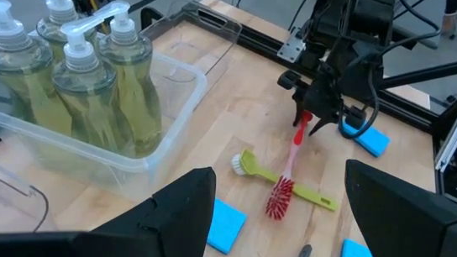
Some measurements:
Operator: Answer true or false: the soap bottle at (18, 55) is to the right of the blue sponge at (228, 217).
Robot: false
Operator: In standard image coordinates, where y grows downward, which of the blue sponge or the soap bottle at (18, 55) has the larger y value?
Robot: the blue sponge
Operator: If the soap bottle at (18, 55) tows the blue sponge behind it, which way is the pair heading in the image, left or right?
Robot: left
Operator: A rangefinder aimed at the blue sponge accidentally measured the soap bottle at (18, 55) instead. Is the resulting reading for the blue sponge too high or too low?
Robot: too low
